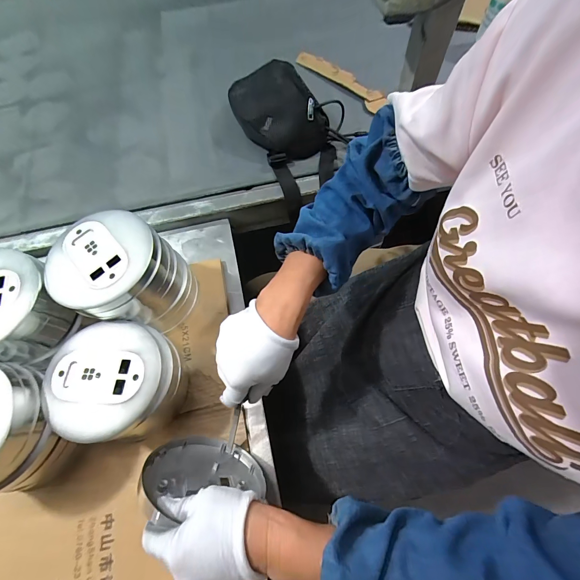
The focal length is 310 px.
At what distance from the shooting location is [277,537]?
0.25m

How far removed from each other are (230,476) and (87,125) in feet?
2.30

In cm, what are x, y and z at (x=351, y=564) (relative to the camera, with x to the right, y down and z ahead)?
(4.6, 20.6, 23.4)

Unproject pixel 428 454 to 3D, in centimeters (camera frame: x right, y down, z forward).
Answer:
(17.2, 20.4, 38.4)

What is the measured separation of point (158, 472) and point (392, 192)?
39.4 cm

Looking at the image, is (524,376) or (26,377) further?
(26,377)

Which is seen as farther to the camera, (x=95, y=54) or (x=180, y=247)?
(x=95, y=54)

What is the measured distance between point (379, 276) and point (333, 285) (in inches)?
6.93

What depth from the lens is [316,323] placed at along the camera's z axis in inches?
21.96

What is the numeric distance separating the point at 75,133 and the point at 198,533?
0.73m

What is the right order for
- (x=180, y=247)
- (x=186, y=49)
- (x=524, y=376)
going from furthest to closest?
(x=186, y=49) > (x=180, y=247) > (x=524, y=376)

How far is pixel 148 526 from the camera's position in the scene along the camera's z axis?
0.28m

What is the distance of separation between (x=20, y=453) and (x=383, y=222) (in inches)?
18.63

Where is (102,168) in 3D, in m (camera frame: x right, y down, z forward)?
(-0.353, -0.229, 0.585)

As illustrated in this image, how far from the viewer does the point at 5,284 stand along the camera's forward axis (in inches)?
13.72

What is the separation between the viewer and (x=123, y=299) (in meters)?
0.37

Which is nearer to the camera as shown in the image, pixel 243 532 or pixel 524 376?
pixel 524 376

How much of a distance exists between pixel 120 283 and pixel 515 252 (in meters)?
0.38

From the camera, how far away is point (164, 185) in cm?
56.4

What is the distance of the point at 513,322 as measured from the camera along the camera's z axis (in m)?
0.23

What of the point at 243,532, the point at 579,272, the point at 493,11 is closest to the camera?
the point at 579,272

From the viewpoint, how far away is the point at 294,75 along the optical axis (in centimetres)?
48.6

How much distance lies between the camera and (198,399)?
1.433ft
